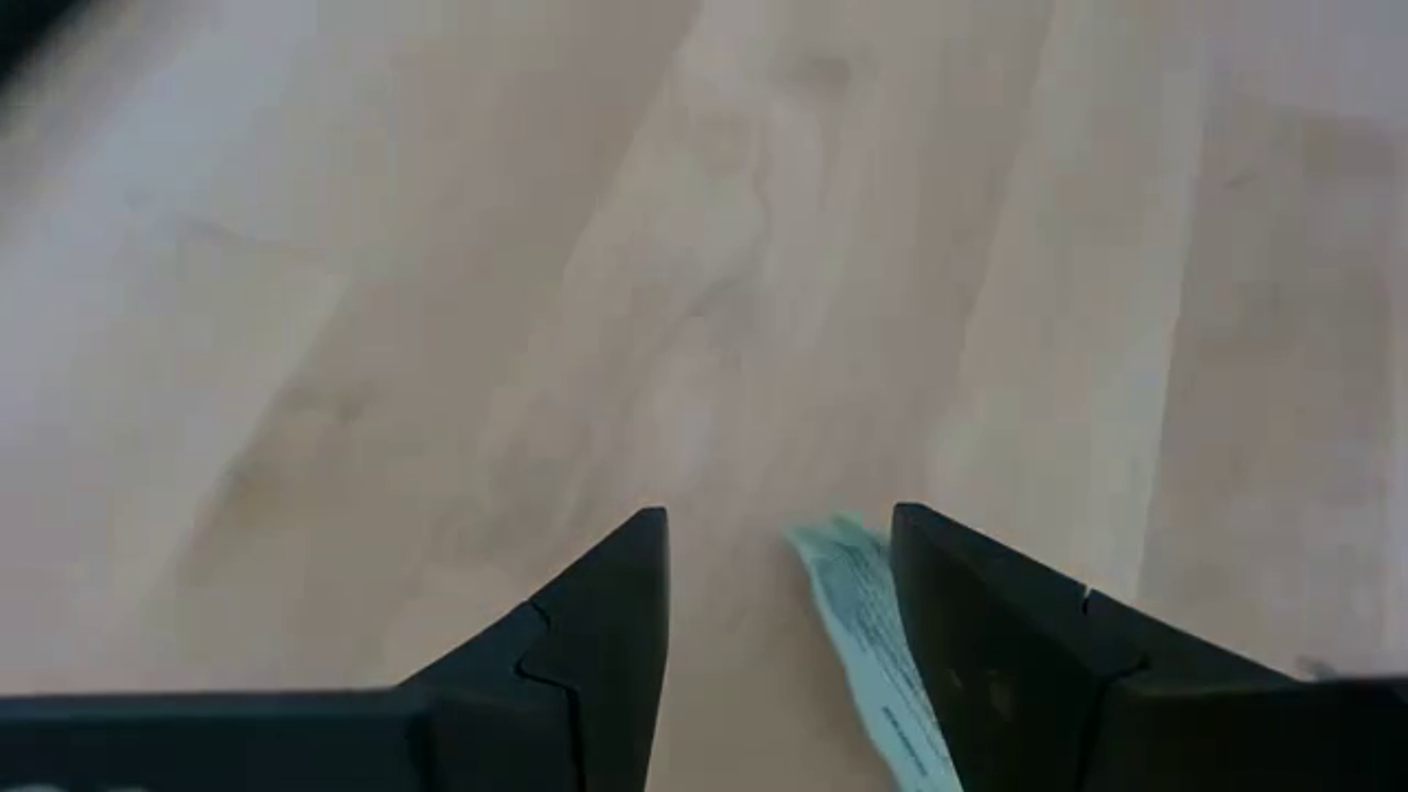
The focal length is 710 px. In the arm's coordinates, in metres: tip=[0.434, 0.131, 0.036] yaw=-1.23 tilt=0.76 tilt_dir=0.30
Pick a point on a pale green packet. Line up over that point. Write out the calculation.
Pale green packet: pixel (870, 641)
Going straight down, the gripper lands at: (752, 576)
Gap right in the picture ≈ 0.023 m
Gap up in the picture ≈ -0.013 m
Picture right, in the arm's axes = (cos(yaw), sin(yaw)) = (cos(-1.23), sin(-1.23)) = (0.334, -0.942)
Picture up, in the arm's axes = (-sin(yaw), cos(yaw)) = (0.942, 0.334)
Move = gap right × picture right + gap up × picture up = 0.023 × (0.334, -0.942) + (-0.013) × (0.942, 0.334) = (-0.005, -0.026) m
Goal = tip + move = (0.434, 0.131) + (-0.005, -0.026) = (0.429, 0.105) m
Length of the move = √((-0.005)² + (-0.026)²) = 0.026 m
Lined up before the move (within 0.02 m)? 0.026 ≥ 0.02, so no
